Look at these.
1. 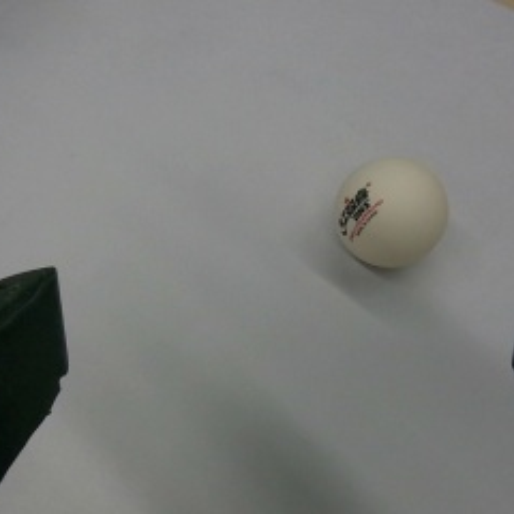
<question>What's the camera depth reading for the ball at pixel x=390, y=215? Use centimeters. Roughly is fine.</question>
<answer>15 cm</answer>
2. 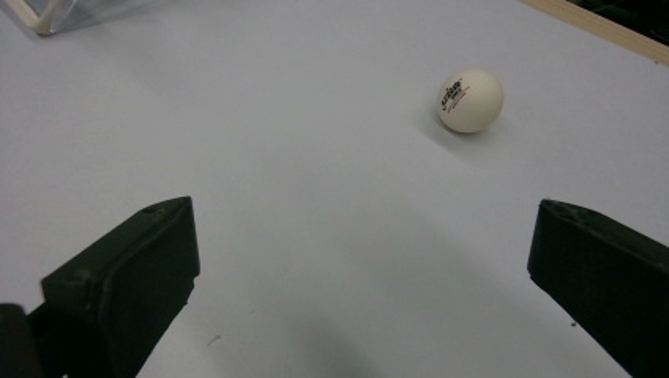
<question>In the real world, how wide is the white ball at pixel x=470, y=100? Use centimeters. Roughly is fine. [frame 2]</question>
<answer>4 cm</answer>
